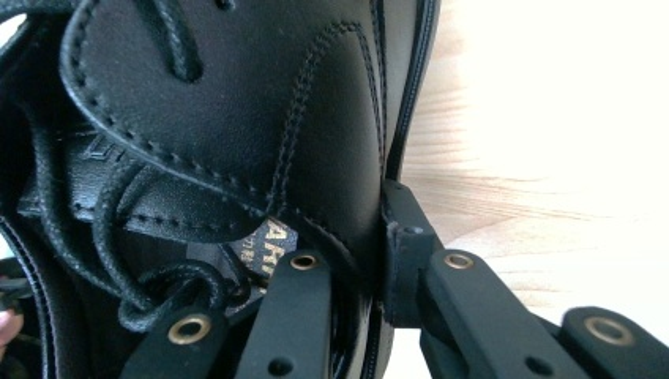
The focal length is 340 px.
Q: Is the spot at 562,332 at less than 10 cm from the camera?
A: Yes.
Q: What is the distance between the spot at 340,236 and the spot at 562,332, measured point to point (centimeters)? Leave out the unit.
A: 4.4
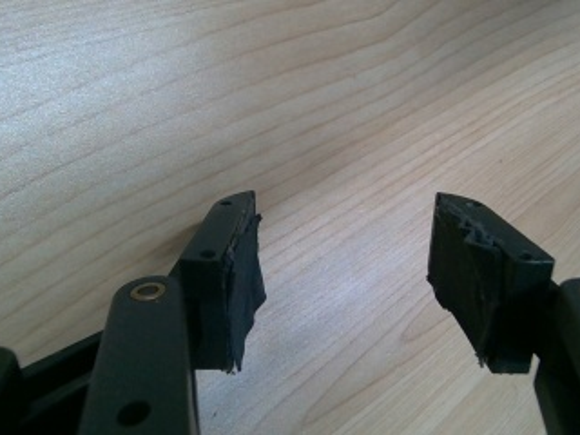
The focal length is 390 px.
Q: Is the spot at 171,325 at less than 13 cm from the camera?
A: Yes.
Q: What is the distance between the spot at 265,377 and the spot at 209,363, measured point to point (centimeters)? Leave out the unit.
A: 5.6
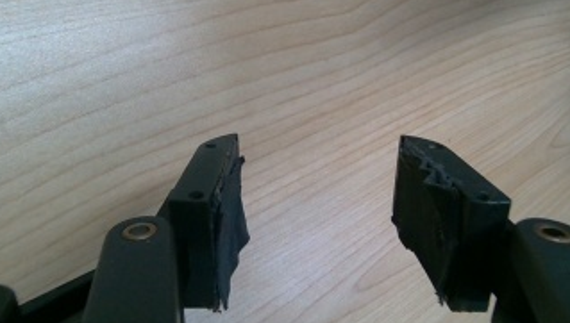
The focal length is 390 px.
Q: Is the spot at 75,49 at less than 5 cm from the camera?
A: No.
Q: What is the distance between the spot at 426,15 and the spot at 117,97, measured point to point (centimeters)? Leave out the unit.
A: 15.6
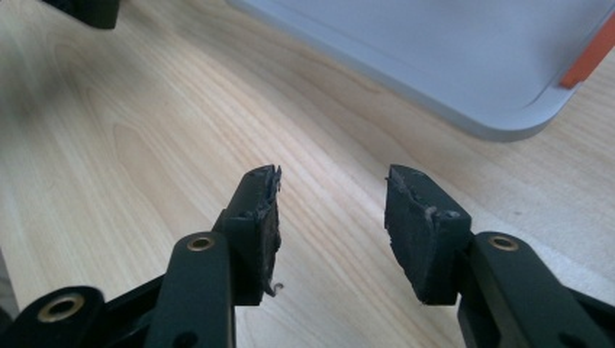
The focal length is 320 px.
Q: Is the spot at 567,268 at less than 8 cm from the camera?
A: No.
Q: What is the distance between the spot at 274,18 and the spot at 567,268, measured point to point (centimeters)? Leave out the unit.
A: 20.1
